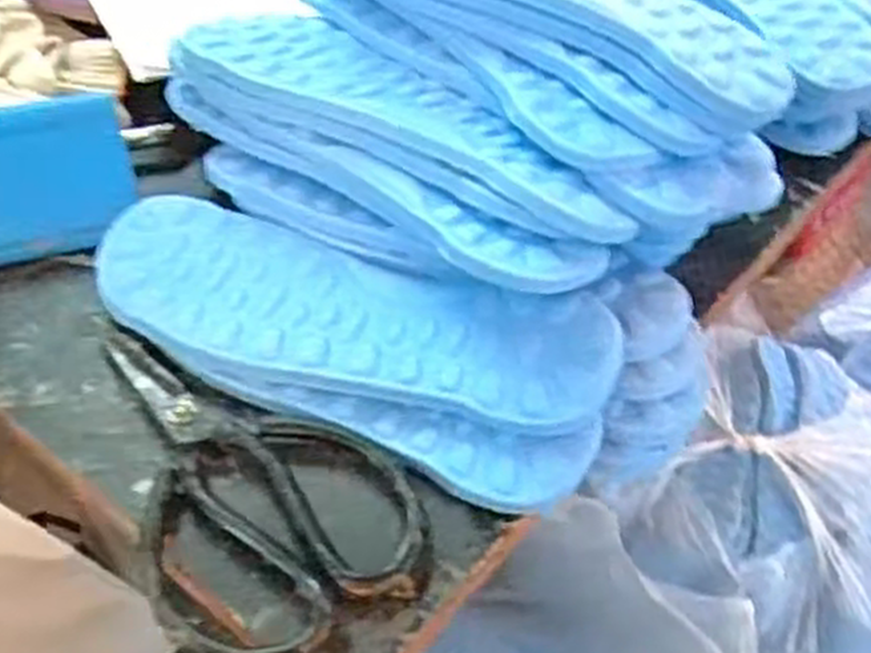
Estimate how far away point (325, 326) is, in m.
0.442
